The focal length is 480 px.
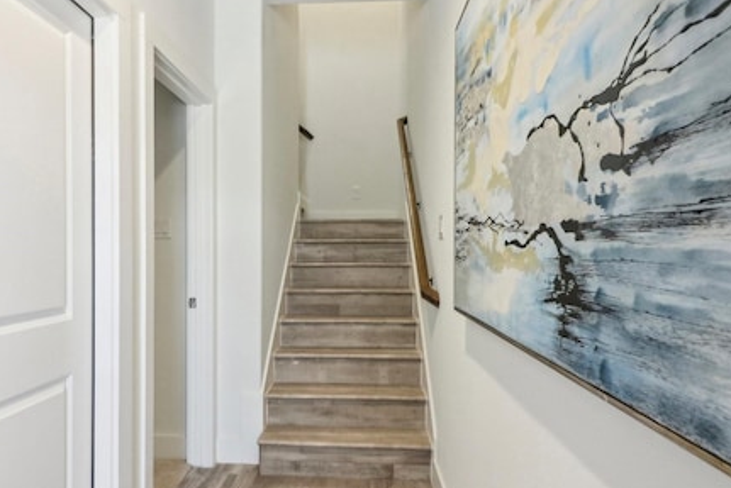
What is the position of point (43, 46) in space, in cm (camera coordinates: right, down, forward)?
(-93, -57, 136)

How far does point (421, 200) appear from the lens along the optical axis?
3.02 metres

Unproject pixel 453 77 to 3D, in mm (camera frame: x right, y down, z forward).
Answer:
(334, -645, 1941)

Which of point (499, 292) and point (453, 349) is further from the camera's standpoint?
point (453, 349)

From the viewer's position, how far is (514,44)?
1.07 metres

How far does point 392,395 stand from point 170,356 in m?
1.32

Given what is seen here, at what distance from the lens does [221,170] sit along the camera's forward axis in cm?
271

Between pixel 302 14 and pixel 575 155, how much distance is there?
510 cm

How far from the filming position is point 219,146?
106 inches

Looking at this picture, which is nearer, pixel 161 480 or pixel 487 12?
pixel 487 12

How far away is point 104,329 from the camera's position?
155 cm

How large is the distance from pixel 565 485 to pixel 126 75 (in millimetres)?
1740

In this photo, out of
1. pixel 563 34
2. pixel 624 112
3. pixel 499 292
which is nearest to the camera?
pixel 624 112

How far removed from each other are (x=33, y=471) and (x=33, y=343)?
365mm

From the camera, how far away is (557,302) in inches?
32.2

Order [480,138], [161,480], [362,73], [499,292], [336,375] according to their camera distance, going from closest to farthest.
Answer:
[499,292] < [480,138] < [161,480] < [336,375] < [362,73]

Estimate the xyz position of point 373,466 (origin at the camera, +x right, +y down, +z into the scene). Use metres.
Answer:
(0.04, 1.17, 2.50)

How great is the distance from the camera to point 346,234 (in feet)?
13.7

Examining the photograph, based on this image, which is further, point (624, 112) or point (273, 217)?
point (273, 217)

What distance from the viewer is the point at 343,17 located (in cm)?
524

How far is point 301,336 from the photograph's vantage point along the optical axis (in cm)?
310

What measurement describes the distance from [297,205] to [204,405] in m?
1.93

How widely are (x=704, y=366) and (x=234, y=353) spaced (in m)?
2.51
